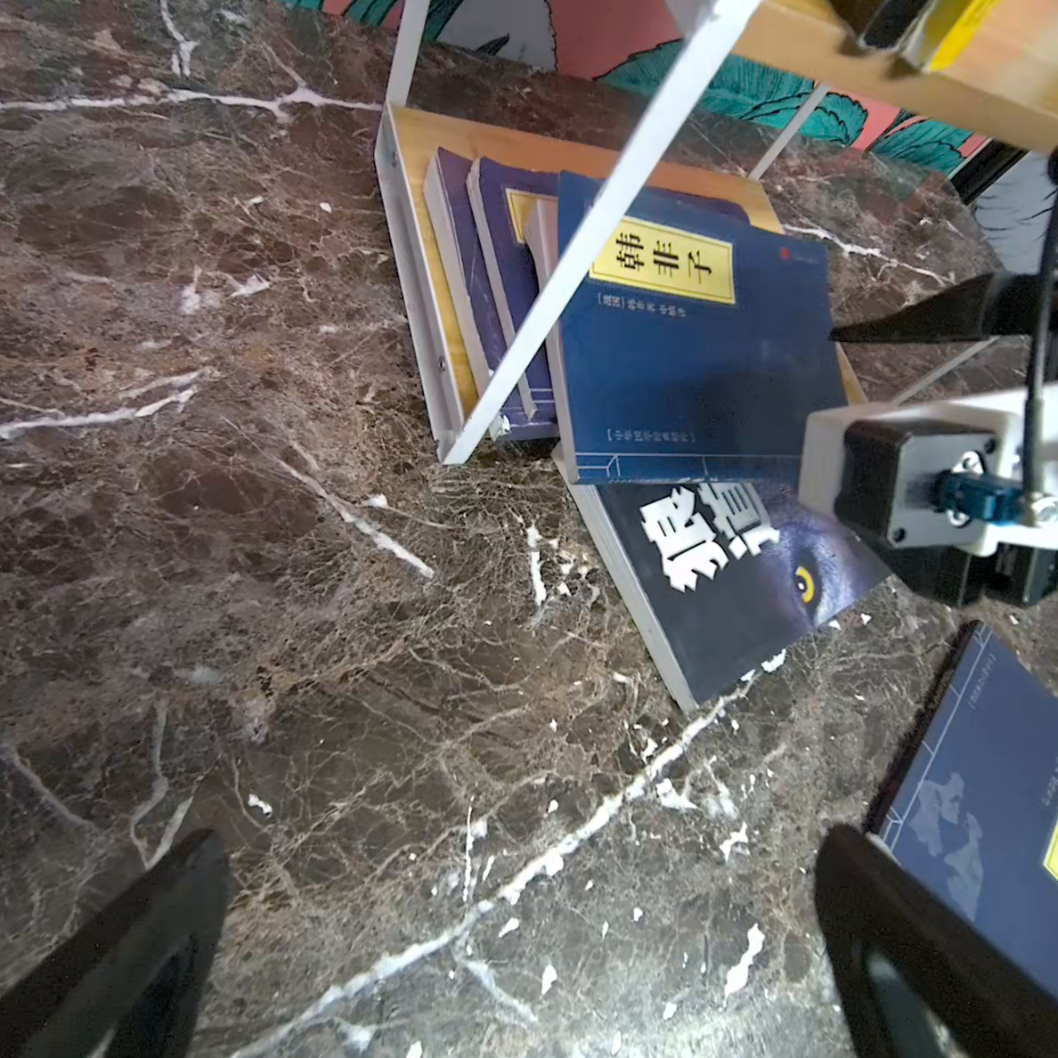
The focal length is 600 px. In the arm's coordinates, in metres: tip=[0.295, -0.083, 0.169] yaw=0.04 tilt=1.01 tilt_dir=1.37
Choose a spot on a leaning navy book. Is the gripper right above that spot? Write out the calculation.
Leaning navy book: pixel (687, 369)
Spot straight below the gripper: (362, 866)
Error right in the picture ~ 0.125 m
Error up in the picture ~ 0.201 m
Picture right, in the arm's axes = (cos(yaw), sin(yaw)) = (cos(0.04), sin(0.04)) = (0.999, 0.040)
Picture up, in the arm's axes = (-sin(yaw), cos(yaw)) = (-0.040, 0.999)
Move = error right * picture right + error up * picture up = 0.125 * (0.999, 0.040) + 0.201 * (-0.040, 0.999) = (0.117, 0.206) m
New position = tip + move = (0.295, -0.083) + (0.117, 0.206) = (0.412, 0.123) m
Distance to move = sqrt(0.117**2 + 0.206**2) = 0.237 m
Lined up (within 0.02 m)? 0.237 >= 0.02, so no
